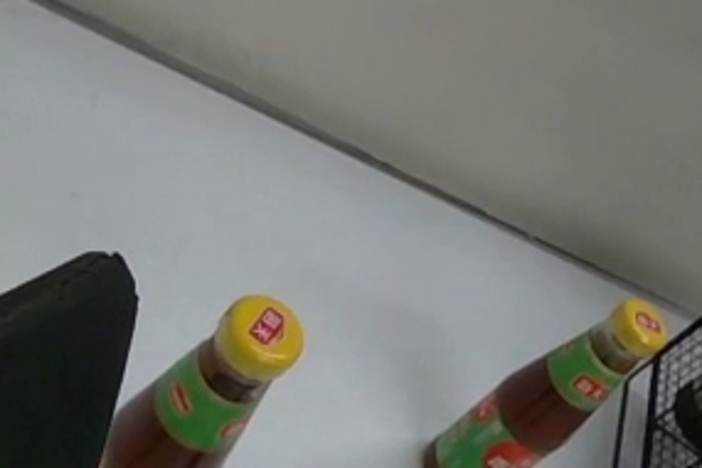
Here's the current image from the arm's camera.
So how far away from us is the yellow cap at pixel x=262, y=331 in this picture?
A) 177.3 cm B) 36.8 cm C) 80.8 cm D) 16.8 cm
B
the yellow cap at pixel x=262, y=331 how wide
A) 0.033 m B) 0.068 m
A
